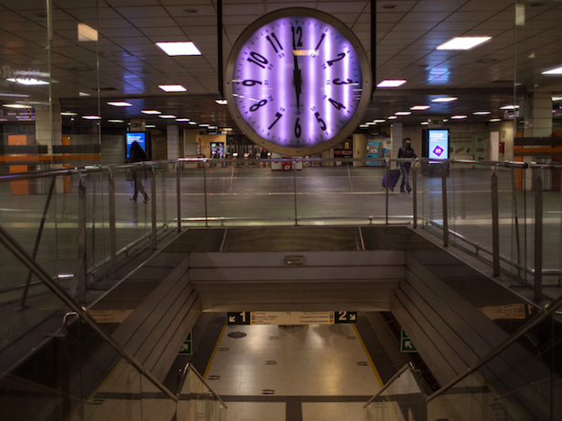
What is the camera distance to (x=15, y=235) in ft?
10.5

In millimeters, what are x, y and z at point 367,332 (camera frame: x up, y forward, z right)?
(-3175, 14082, 2258)

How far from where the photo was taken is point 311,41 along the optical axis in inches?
123

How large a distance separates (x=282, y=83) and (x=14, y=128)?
3947 millimetres

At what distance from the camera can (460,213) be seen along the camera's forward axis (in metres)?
6.15

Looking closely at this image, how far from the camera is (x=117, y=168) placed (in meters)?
4.79

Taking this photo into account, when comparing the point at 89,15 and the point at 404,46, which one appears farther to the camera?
the point at 404,46

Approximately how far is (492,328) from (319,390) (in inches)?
285

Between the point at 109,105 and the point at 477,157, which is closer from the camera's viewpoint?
the point at 109,105

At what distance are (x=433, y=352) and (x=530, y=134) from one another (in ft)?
13.4

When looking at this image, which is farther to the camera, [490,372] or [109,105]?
[109,105]

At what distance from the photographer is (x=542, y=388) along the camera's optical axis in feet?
9.44

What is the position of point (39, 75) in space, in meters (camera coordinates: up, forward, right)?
(1.74, 7.01, -3.11)

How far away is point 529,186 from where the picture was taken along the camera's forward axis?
417cm

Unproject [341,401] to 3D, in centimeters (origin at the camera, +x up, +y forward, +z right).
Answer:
(-355, 1002, 112)

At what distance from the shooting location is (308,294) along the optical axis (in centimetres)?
784

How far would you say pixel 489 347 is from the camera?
13.0 feet

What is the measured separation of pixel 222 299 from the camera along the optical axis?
25.8ft

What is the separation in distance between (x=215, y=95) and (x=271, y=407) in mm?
11664

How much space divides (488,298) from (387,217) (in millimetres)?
4169

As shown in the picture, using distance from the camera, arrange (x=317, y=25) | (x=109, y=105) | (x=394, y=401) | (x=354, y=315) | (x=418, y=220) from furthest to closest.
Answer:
(x=109, y=105), (x=354, y=315), (x=418, y=220), (x=394, y=401), (x=317, y=25)

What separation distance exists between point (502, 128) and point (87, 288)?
125ft

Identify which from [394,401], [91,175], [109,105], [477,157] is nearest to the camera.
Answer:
[91,175]
